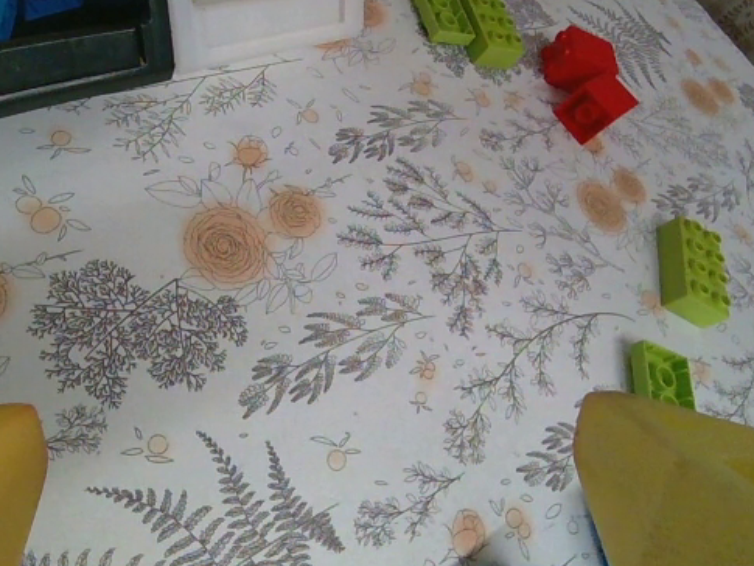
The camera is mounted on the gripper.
Q: open gripper how much for the green brick @ <691, 260>?
Options: 3.9 centimetres | 1.9 centimetres
A: 3.9 centimetres
Q: How far does the green brick @ <691, 260> extend at its longest?
Options: 6.7 centimetres | 12.8 centimetres
A: 6.7 centimetres
Q: In this picture, how far from the camera is the green brick @ <691, 260>?
Options: 17.7 centimetres | 36.9 centimetres
A: 36.9 centimetres
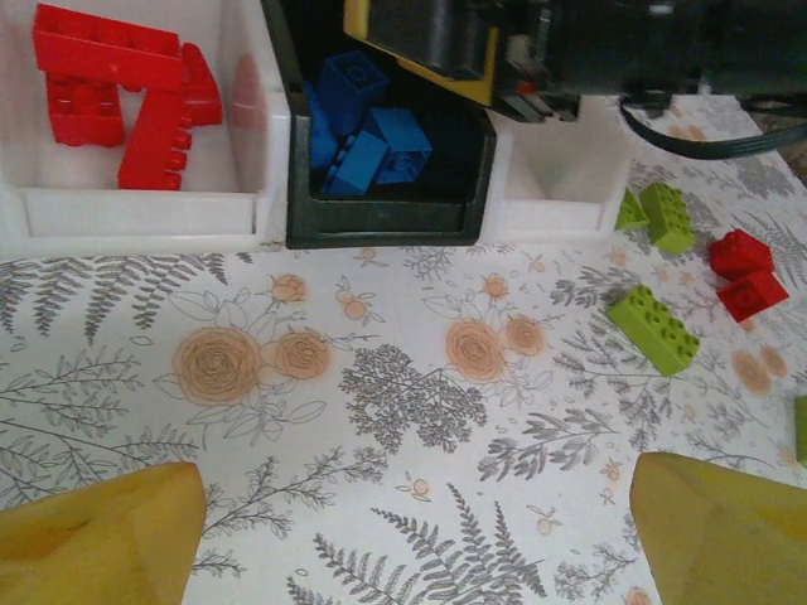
Q: In this picture, how far from the camera is the small blue lego @ <396, 126>?
Options: 19.0 centimetres | 6.6 centimetres | 32.2 centimetres | 11.2 centimetres
A: 32.2 centimetres
